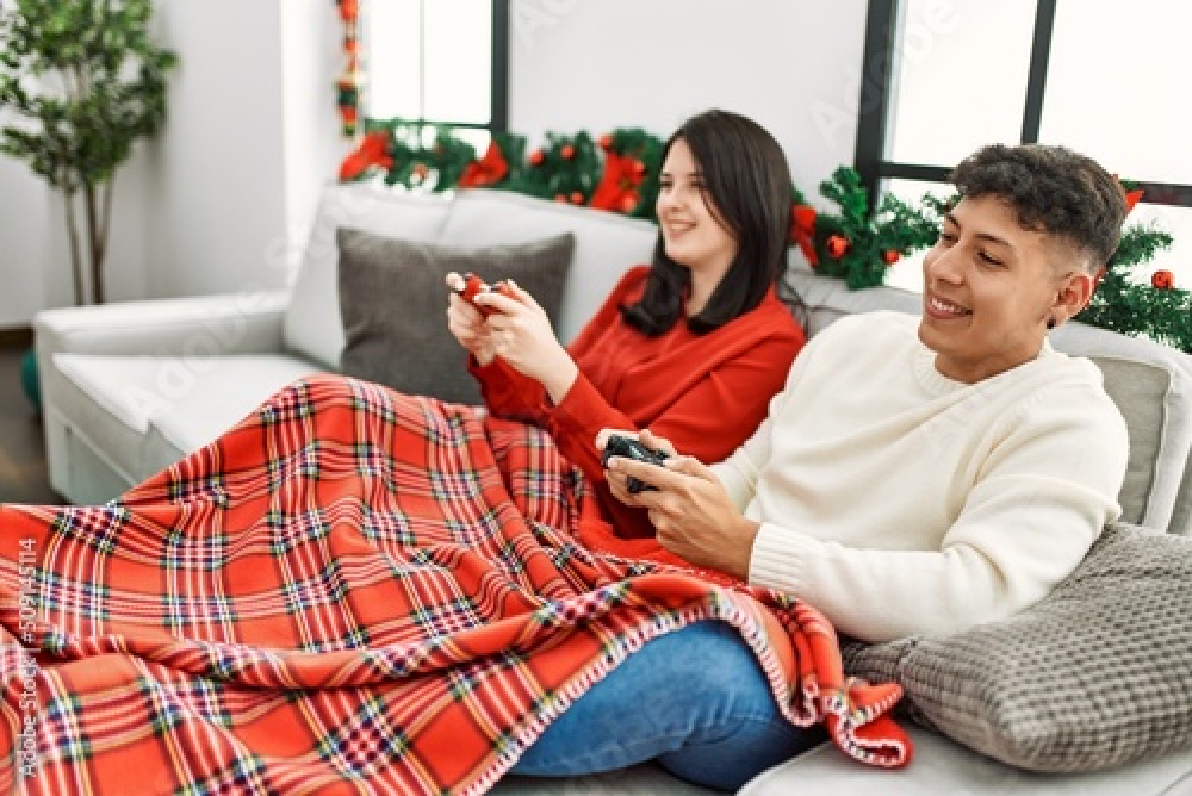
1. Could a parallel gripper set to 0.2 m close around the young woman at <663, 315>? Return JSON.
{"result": false}
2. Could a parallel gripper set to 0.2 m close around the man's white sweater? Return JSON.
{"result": false}
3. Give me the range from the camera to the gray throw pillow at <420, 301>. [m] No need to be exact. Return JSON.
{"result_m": 3.0}
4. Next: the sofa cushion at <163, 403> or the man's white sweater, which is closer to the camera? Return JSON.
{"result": "man's white sweater"}
